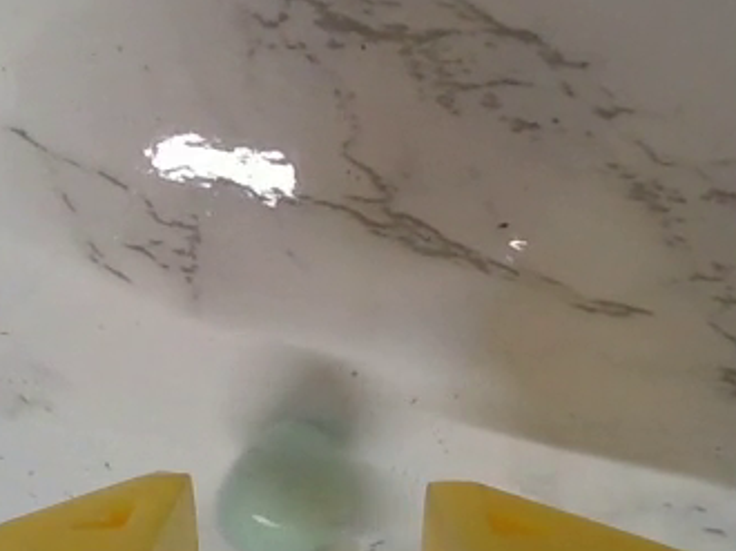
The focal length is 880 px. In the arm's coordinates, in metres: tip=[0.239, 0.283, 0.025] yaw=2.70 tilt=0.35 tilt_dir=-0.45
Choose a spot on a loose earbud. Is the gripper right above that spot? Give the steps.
Loose earbud: at (286, 505)
Where the gripper would land: (360, 409)
Gap right in the image ~ -0.008 m
Gap up in the image ~ -0.016 m
Image right, in the arm's axes = (cos(yaw), sin(yaw)) = (cos(2.70), sin(2.70)) = (-0.904, 0.427)
Image up, in the arm's axes = (-sin(yaw), cos(yaw)) = (-0.427, -0.904)
Move = gap right * image right + gap up * image up = -0.008 * (-0.904, 0.427) + (-0.016) * (-0.427, -0.904) = (0.014, 0.011) m
Goal = tip + move = (0.239, 0.283) + (0.014, 0.011) = (0.253, 0.294) m
Distance to move = sqrt(0.014**2 + 0.011**2) = 0.018 m
Lined up (within 0.02 m)? 0.018 < 0.02, so yes
